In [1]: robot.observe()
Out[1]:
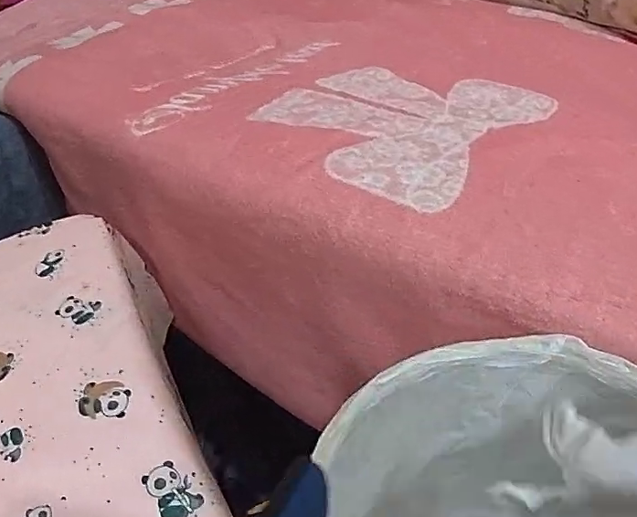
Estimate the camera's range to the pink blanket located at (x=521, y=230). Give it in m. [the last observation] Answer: 0.362 metres
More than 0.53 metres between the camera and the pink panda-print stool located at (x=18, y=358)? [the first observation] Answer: nope
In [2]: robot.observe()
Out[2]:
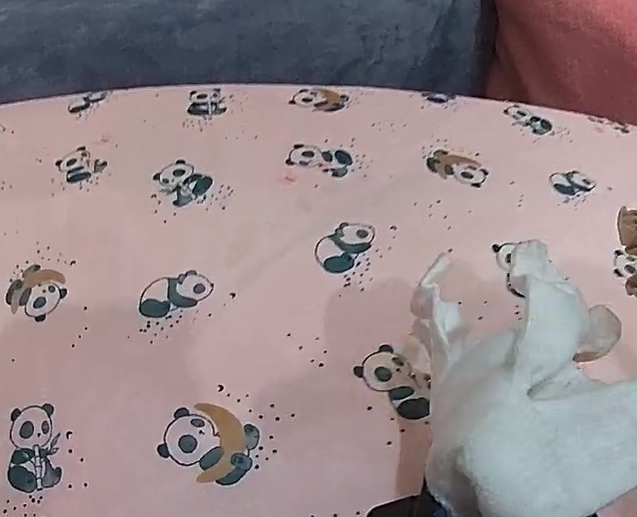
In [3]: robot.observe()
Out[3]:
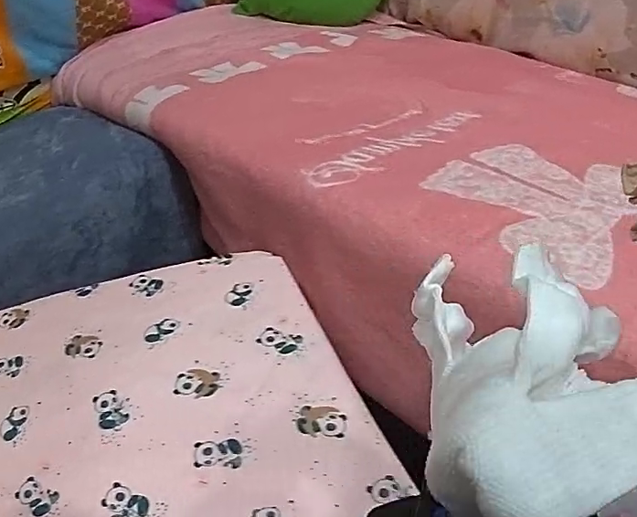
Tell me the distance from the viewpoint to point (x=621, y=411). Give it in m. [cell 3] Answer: 0.087 metres
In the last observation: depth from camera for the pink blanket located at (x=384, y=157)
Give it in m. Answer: 0.609 metres
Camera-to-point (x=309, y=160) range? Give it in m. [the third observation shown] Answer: 0.605 metres
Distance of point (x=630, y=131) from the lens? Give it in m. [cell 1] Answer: 0.486 metres
